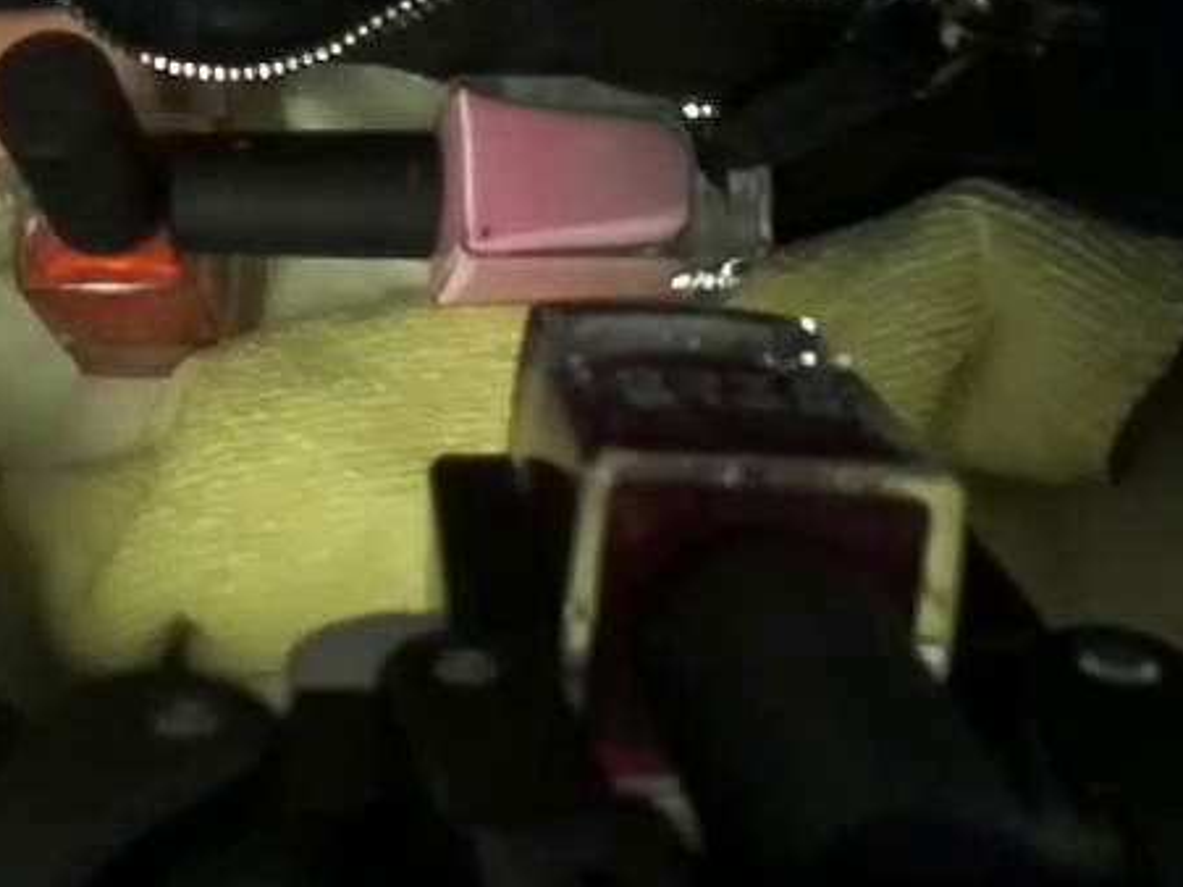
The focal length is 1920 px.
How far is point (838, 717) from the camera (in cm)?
11.7
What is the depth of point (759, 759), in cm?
11.7
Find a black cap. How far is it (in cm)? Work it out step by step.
Position in the image: (61, 111)
Opposite edges: (20, 172), (135, 115)
Size in pixels = sqrt((135 - 20)**2 + (172 - 115)**2) = 128 px
True size ~ 1.6 cm
Depth = focal length * true size / size in pixels = 1920 * 1.6 / 128 = 24.0 cm
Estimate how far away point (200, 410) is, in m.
0.273
